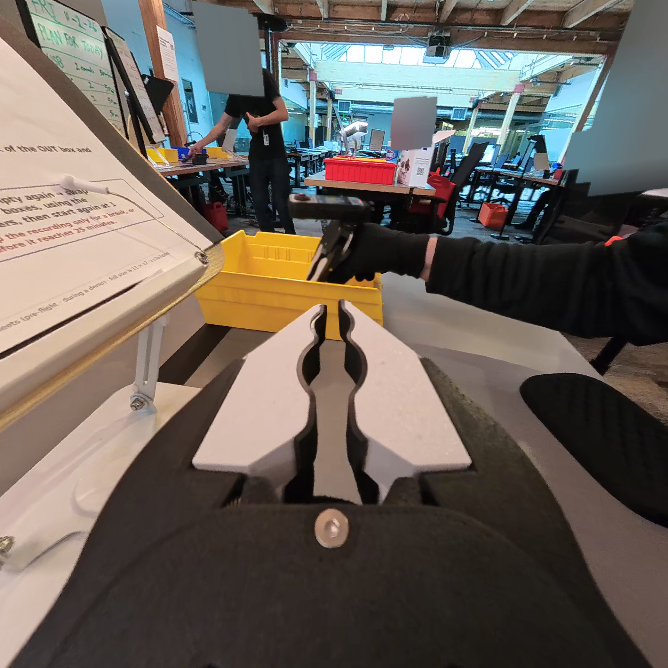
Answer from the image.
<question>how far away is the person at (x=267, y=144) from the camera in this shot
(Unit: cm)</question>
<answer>Somewhere near 260.9cm.</answer>
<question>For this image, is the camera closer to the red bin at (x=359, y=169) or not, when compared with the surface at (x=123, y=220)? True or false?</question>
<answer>False</answer>
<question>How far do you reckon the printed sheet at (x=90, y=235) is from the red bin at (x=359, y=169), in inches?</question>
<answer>Estimated: 67.4in.</answer>
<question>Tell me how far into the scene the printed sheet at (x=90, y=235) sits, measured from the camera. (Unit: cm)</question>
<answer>Around 18.1cm.</answer>
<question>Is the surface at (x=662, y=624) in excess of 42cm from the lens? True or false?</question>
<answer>False</answer>
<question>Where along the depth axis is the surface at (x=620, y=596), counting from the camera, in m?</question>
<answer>I'd say 0.206m.</answer>
